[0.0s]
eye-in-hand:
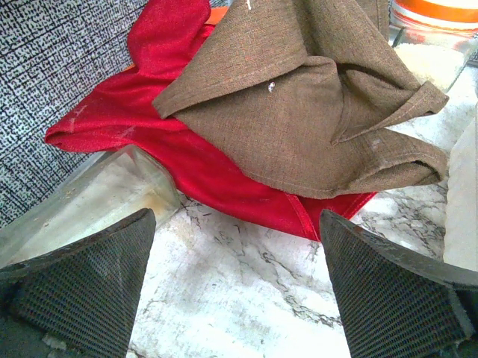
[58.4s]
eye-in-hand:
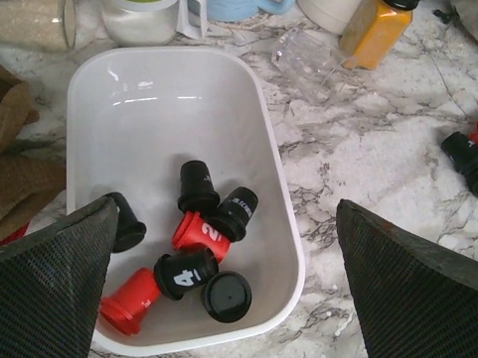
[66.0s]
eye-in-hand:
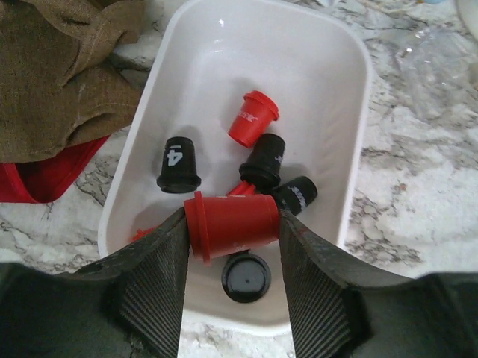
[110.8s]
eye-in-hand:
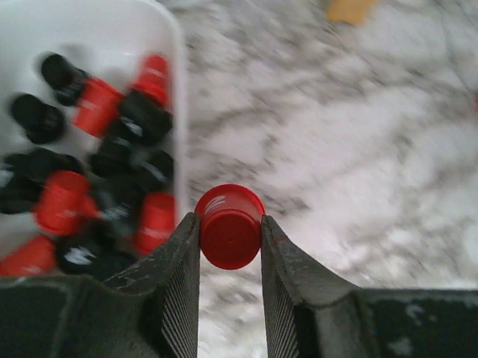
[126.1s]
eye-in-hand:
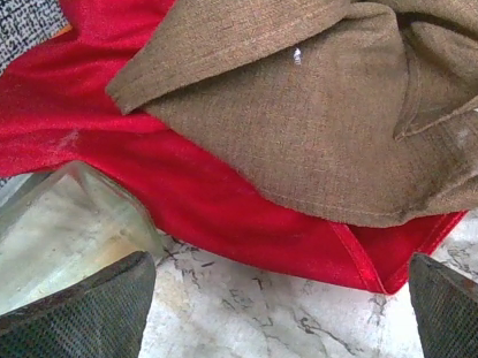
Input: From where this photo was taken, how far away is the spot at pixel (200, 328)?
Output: about 219 mm
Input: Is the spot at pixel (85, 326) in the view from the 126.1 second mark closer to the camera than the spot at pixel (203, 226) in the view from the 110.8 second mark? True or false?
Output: true
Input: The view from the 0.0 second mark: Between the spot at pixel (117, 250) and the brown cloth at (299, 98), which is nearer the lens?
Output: the spot at pixel (117, 250)
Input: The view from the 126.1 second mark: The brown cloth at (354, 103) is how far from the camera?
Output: about 250 mm
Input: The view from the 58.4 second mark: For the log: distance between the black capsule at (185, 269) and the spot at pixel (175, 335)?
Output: about 48 mm
